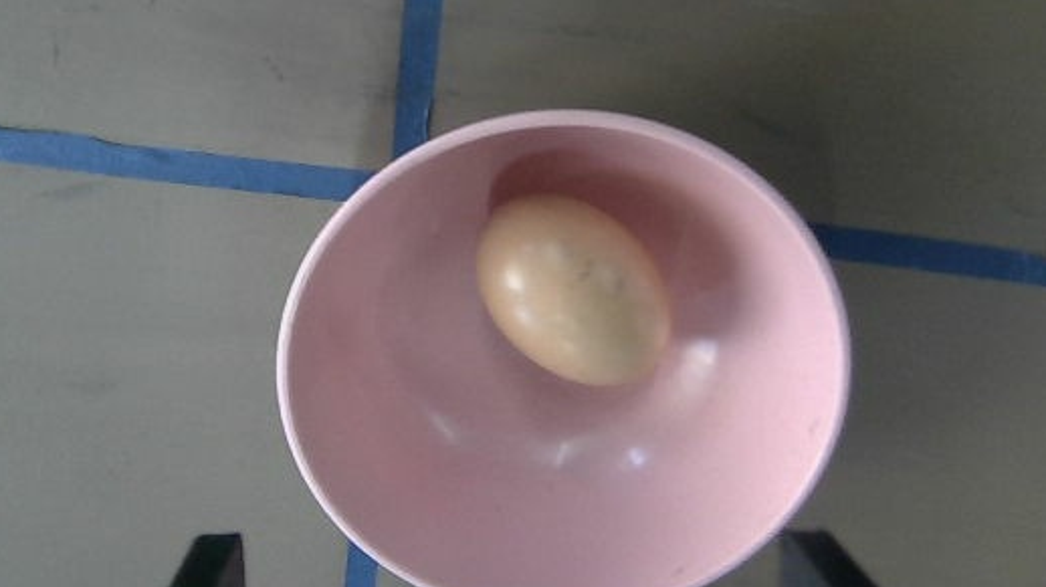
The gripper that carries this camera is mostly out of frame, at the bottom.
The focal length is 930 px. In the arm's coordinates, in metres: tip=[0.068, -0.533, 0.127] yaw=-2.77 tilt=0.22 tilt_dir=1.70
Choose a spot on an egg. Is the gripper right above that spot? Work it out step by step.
Egg: pixel (574, 287)
Where the gripper would land: (498, 331)
Gap right in the picture ≈ 0.019 m
Gap up in the picture ≈ 0.015 m
Picture right, in the arm's axes = (cos(yaw), sin(yaw)) = (cos(-2.77), sin(-2.77)) = (-0.932, -0.363)
Picture up, in the arm's axes = (-sin(yaw), cos(yaw)) = (0.363, -0.932)
Move = gap right × picture right + gap up × picture up = 0.019 × (-0.932, -0.363) + 0.015 × (0.363, -0.932) = (-0.012, -0.021) m
Target = tip + move = (0.068, -0.533) + (-0.012, -0.021) = (0.056, -0.554) m
Length of the move = √((-0.012)² + (-0.021)²) = 0.024 m
Lined up (within 0.02 m)? 0.024 ≥ 0.02, so no
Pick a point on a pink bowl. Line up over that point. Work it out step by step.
Pink bowl: pixel (447, 505)
Where the gripper would land: (498, 331)
Gap right in the picture ≈ -0.014 m
Gap up in the picture ≈ -0.049 m
Picture right, in the arm's axes = (cos(yaw), sin(yaw)) = (cos(-2.77), sin(-2.77)) = (-0.932, -0.363)
Picture up, in the arm's axes = (-sin(yaw), cos(yaw)) = (0.363, -0.932)
Move = gap right × picture right + gap up × picture up = -0.014 × (-0.932, -0.363) + (-0.049) × (0.363, -0.932) = (-0.005, 0.051) m
Target = tip + move = (0.068, -0.533) + (-0.005, 0.051) = (0.063, -0.482) m
Length of the move = √((-0.005)² + 0.051²) = 0.051 m
Lined up before moving (within 0.02 m)? 0.051 ≥ 0.02, so no
